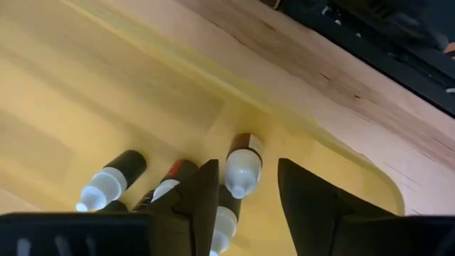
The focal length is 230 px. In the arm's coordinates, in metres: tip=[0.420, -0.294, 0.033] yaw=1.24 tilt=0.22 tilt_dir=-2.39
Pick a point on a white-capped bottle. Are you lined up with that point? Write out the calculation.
White-capped bottle: at (244, 161)
Going straight down, the gripper lands at: (250, 170)
Error right in the image ≈ -0.004 m
Error up in the image ≈ 0.003 m
Image right, in the arm's axes = (cos(yaw), sin(yaw)) = (cos(1.24), sin(1.24)) = (0.325, 0.946)
Image up, in the arm's axes = (-sin(yaw), cos(yaw)) = (-0.946, 0.325)
Move = error right × image right + error up × image up = -0.004 × (0.325, 0.946) + 0.003 × (-0.946, 0.325) = (-0.004, -0.003) m
Goal = tip + move = (0.420, -0.294) + (-0.004, -0.003) = (0.416, -0.297) m
Length of the move = √((-0.004)² + (-0.003)²) = 0.005 m
Lined up (within 0.02 m)? 0.005 < 0.02, so yes
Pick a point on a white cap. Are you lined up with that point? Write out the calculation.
White cap: at (106, 188)
Going straight down, the gripper lands at: (250, 170)
Error right in the image ≈ -0.074 m
Error up in the image ≈ -0.013 m
Image right, in the arm's axes = (cos(yaw), sin(yaw)) = (cos(1.24), sin(1.24)) = (0.325, 0.946)
Image up, in the arm's axes = (-sin(yaw), cos(yaw)) = (-0.946, 0.325)
Move = error right × image right + error up × image up = -0.074 × (0.325, 0.946) + (-0.013) × (-0.946, 0.325) = (-0.012, -0.074) m
Goal = tip + move = (0.420, -0.294) + (-0.012, -0.074) = (0.408, -0.368) m
Length of the move = √((-0.012)² + (-0.074)²) = 0.075 m
Lined up (within 0.02 m)? 0.075 ≥ 0.02, so no
